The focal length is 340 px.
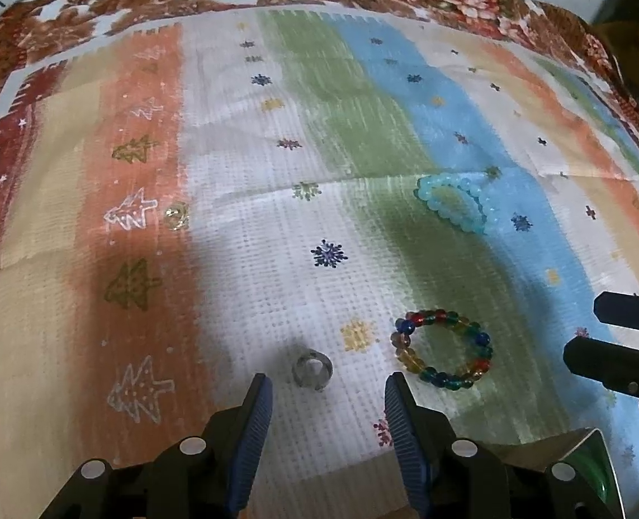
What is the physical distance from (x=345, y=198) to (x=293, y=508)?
215 millimetres

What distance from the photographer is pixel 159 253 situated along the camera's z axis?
21.5 cm

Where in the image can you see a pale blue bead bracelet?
(453,202)

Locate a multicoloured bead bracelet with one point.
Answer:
(444, 348)

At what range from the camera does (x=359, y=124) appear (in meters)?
0.318

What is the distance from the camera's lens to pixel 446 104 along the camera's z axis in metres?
0.370

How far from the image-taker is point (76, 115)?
285 mm

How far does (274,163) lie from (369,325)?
0.151 meters

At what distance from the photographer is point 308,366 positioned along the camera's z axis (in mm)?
189

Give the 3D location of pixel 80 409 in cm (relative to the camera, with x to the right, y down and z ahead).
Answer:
(-14.3, 8.3, 15.2)

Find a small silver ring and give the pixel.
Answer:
(312, 370)

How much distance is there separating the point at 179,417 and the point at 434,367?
156mm

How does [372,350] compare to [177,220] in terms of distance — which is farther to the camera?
[177,220]

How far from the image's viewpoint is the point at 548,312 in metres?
0.237

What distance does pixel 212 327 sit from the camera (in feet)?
0.634

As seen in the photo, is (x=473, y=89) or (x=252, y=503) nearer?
(x=252, y=503)

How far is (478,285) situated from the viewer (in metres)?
0.240

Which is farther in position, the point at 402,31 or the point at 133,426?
the point at 402,31

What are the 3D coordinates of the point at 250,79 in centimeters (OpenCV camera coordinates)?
(-7.6, -20.1, 33.8)

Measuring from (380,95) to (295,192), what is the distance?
187mm
